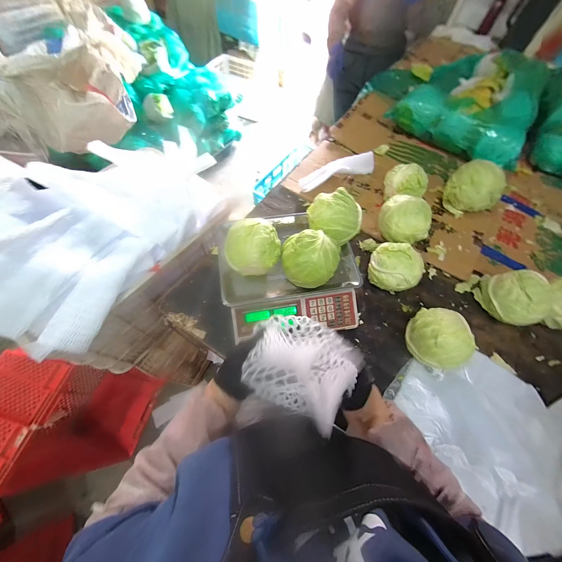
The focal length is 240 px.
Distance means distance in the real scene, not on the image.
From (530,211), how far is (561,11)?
118.5cm

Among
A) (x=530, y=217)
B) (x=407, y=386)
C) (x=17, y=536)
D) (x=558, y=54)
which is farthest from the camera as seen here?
(x=558, y=54)

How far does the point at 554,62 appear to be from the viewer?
1.314m

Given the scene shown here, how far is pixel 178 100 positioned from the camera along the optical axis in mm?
1708

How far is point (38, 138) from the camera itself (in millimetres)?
946

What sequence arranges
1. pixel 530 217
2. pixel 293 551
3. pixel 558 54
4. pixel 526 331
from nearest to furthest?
1. pixel 293 551
2. pixel 526 331
3. pixel 530 217
4. pixel 558 54

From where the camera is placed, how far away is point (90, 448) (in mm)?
1290

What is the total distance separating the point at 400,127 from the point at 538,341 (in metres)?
0.918

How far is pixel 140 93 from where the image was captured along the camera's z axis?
1640 mm

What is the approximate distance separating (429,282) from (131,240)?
85.5 cm

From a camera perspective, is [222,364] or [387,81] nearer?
[222,364]

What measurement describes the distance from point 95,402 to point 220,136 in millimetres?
1990

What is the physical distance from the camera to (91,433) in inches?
50.79

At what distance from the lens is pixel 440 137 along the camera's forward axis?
979mm

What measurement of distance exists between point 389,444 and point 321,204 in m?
0.475

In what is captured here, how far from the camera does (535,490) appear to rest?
0.504m

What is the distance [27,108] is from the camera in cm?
90.2

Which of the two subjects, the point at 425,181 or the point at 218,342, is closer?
the point at 218,342

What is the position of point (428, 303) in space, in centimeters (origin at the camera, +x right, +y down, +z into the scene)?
(42.8, 6.5, 70.3)

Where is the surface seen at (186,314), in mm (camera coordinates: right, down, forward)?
(-252, 88, 643)

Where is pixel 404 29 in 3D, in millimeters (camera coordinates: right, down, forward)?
(621, -1261, 1213)

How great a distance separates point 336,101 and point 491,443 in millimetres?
1788

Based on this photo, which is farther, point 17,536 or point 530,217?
point 17,536
